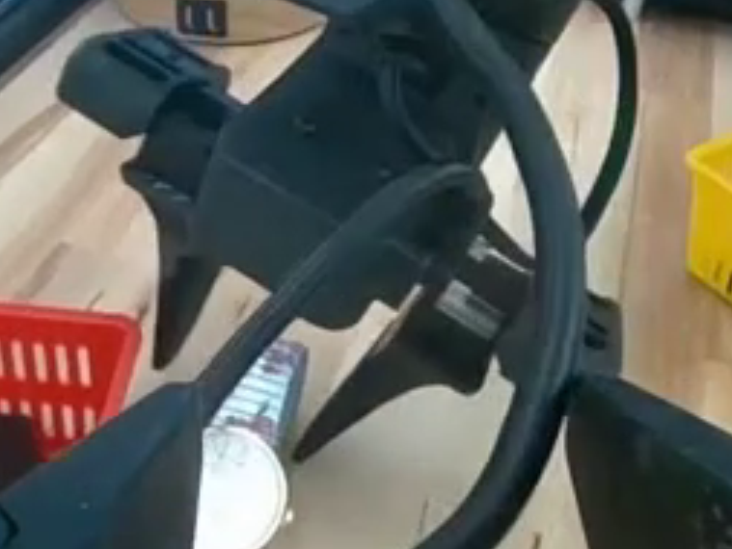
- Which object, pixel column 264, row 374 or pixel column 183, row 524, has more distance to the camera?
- pixel column 264, row 374
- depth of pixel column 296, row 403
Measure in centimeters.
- 33.0 centimeters
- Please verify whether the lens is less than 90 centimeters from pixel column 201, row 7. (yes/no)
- yes
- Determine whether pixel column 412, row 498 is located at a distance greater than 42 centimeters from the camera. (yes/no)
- no
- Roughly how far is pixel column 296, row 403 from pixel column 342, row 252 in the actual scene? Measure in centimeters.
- 14.0 centimeters
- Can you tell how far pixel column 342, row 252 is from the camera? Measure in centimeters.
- 20.0 centimeters
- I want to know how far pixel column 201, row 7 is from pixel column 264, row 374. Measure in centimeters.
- 27.0 centimeters
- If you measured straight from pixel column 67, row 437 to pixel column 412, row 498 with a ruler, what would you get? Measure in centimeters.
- 11.5 centimeters
